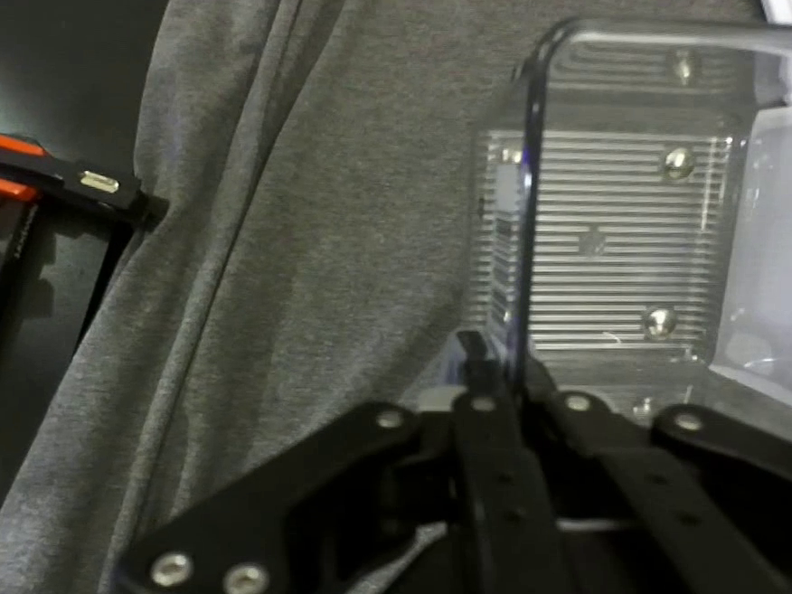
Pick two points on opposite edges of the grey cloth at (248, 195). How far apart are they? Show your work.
True size ≈ 20.3 cm
Edges: (145, 98), (426, 363)
Apparent size = √((426 - 145)² + (363 - 98)²) = 386 px
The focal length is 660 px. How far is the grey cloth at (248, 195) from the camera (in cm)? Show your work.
Depth = focal length · true size / apparent size = 660 · 20.3 / 386 = 34.7 cm
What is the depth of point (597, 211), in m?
0.204
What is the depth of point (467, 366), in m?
0.148
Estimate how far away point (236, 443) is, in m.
0.299
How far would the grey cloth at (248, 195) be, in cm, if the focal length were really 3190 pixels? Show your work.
Depth = focal length · true size / apparent size = 3190 · 20.3 / 386 = 167.8 cm
